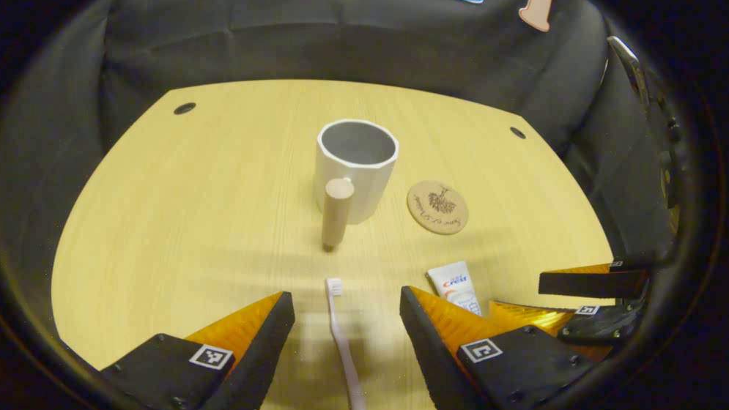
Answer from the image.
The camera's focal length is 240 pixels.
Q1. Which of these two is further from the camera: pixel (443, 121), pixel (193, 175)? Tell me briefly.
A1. The farther one is pixel (443, 121).

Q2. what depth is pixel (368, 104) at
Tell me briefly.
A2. Its depth is about 19.2 inches.

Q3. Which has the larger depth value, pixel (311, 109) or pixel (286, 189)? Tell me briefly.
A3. The more distant is pixel (311, 109).

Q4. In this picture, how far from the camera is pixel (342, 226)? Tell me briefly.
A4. Maybe 8.7 inches.

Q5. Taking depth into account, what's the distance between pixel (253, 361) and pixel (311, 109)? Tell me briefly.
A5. I get 18.9 inches.

